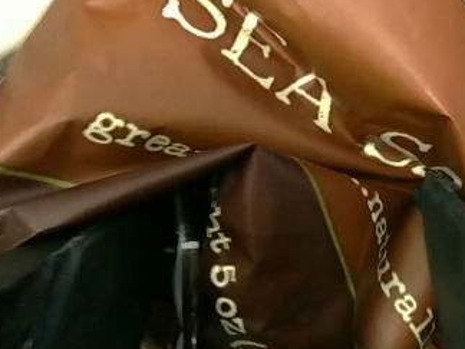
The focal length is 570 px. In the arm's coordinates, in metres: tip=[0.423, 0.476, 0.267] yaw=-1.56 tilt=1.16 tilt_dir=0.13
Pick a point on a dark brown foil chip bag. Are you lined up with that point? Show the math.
Dark brown foil chip bag: pixel (284, 40)
Going straight down, the gripper lands at: (294, 188)
Error right in the image ~ 0.007 m
Error up in the image ~ 0.028 m
Image right, in the arm's axes = (cos(yaw), sin(yaw)) = (cos(-1.56), sin(-1.56)) = (0.011, -1.000)
Image up, in the arm's axes = (-sin(yaw), cos(yaw)) = (1.000, 0.011)
Move = error right * image right + error up * image up = 0.007 * (0.011, -1.000) + 0.028 * (1.000, 0.011) = (0.028, -0.007) m
Target = tip + move = (0.423, 0.476) + (0.028, -0.007) = (0.451, 0.469) m
Length of the move = sqrt(0.028**2 + (-0.007)**2) = 0.029 m
Lined up (within 0.02 m)? 0.029 >= 0.02, so no
